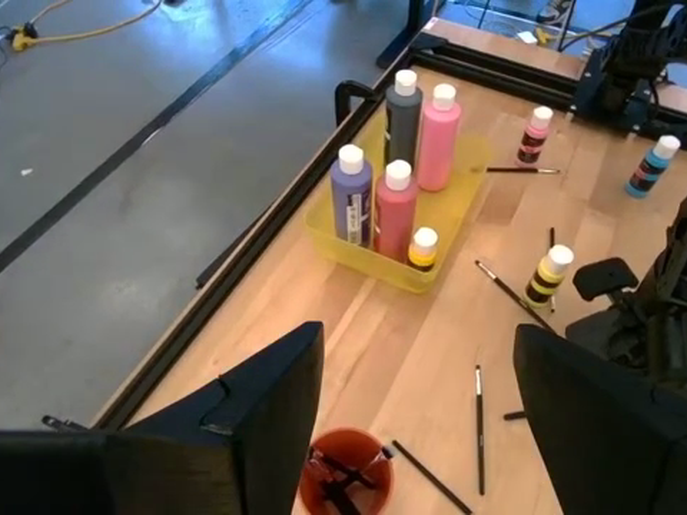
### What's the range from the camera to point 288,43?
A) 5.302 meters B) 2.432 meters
B

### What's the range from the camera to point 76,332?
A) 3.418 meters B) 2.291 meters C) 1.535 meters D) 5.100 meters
C

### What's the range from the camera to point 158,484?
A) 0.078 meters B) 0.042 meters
B

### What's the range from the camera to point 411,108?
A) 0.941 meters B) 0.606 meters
B

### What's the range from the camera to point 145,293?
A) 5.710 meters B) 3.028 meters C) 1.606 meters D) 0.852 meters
C

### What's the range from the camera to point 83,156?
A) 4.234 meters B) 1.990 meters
B

